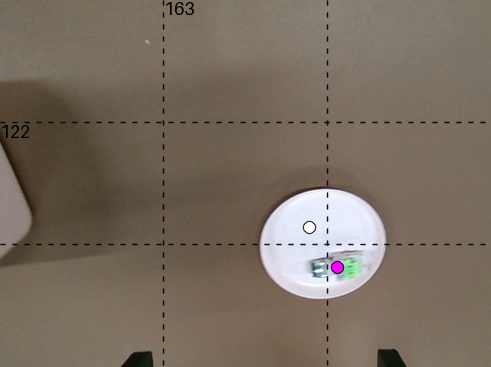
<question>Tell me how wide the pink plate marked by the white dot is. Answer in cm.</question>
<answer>18.8 centimetres wide.</answer>
